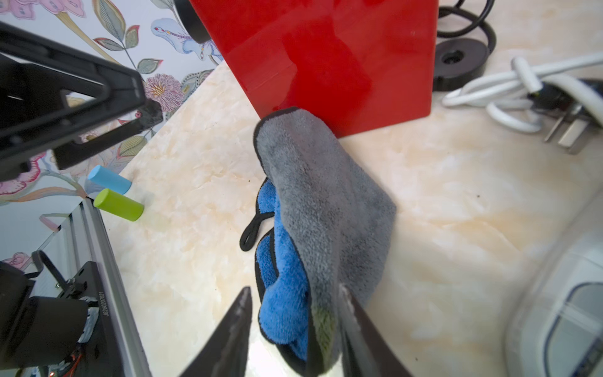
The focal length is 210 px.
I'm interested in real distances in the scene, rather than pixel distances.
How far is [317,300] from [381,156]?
0.530 feet

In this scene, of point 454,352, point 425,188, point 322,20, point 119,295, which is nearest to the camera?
point 454,352

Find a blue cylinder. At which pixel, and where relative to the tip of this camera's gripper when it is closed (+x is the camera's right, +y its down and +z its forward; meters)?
(109, 178), offset (-0.348, -0.054, 0.300)

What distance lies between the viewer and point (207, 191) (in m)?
0.317

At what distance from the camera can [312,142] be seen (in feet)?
0.560

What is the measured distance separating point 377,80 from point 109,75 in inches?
7.70

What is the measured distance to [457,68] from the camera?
21.8 cm

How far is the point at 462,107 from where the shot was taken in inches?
8.39

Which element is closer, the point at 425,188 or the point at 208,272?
the point at 425,188

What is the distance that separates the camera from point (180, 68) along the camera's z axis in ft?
1.726

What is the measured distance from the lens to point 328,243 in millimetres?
120

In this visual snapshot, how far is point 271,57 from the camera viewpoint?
18.6 cm

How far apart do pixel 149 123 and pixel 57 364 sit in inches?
11.63

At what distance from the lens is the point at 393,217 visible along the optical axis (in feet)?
0.599

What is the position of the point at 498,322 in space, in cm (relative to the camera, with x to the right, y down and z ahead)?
(12.8, 8.3, 13.3)

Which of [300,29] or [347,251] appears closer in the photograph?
[347,251]

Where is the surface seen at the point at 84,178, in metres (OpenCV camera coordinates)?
(-0.479, -0.005, 0.480)

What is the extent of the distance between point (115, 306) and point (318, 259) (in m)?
0.307

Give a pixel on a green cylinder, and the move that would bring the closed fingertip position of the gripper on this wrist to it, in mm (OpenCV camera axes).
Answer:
[118,205], offset (-276, -15, 235)
